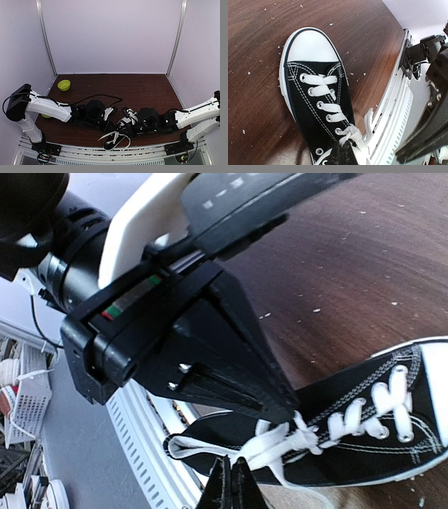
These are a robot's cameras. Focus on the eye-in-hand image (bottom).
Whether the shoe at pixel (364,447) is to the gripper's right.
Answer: Yes
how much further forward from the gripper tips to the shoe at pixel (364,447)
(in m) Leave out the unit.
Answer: 0.026
